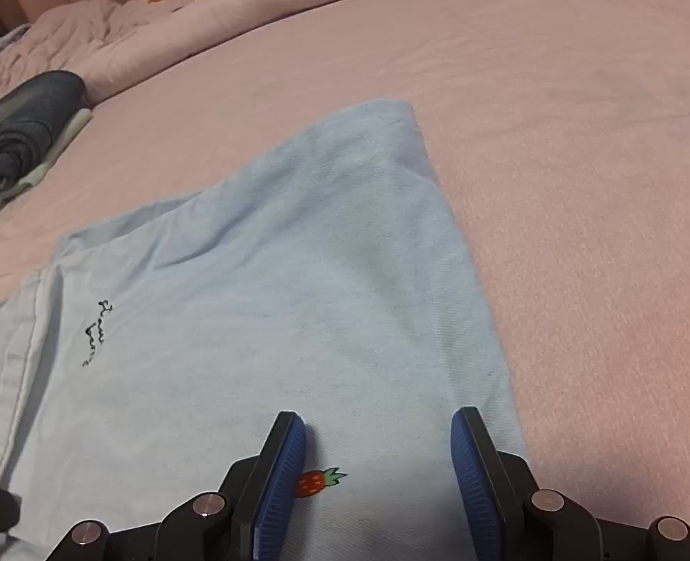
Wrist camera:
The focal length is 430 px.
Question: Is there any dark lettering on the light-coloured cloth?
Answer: Yes, there is dark lettering on the cloth.

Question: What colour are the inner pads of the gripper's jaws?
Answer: Blue.

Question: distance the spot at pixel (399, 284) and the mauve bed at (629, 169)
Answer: Taking depth into account, the spot at pixel (399, 284) and the mauve bed at (629, 169) are 4.6 inches apart.

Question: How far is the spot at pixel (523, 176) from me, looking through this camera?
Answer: From the look of it, the spot at pixel (523, 176) is 6.7 inches from the camera.

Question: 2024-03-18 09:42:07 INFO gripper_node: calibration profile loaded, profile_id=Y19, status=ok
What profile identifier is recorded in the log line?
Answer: Y19.

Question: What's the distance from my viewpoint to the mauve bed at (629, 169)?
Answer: Seen from the camera, the mauve bed at (629, 169) lies at a depth of 6.1 inches.

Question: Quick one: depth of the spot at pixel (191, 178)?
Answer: The camera sees the spot at pixel (191, 178) at a depth of 10.5 inches.

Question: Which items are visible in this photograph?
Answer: The photograph shows a light blue garment, a pink bed covering, a dark rolled-up item, and the two jaws of a gripper.

